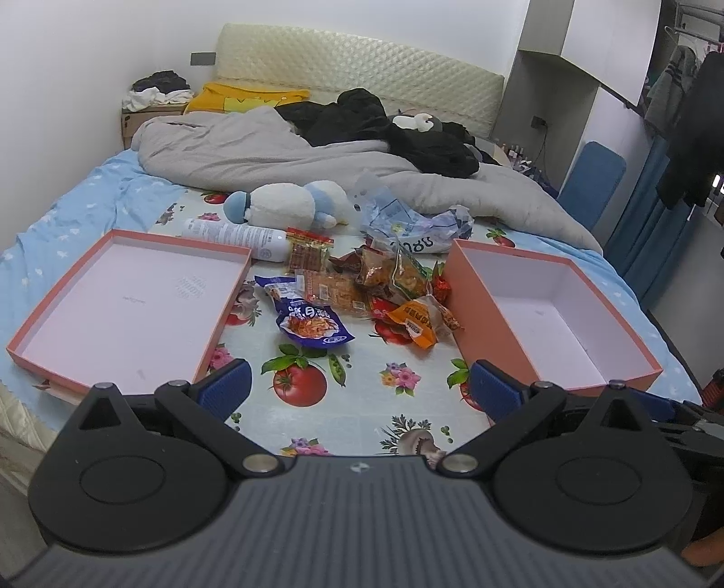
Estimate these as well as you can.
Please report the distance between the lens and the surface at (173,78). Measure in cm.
157.9
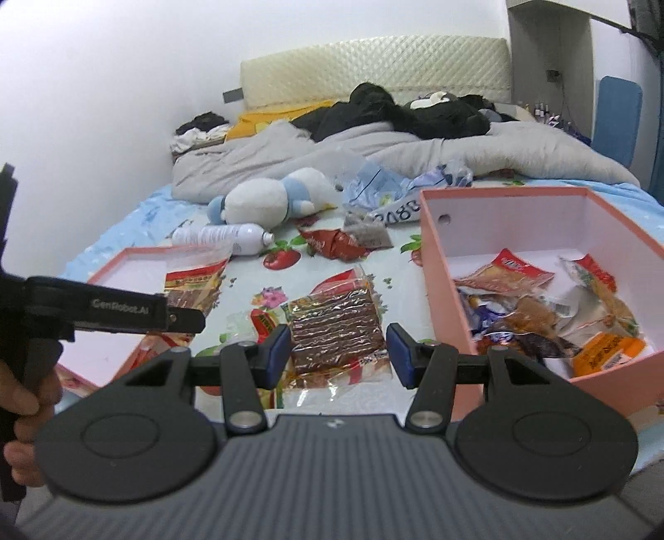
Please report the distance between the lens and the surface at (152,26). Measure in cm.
135.4
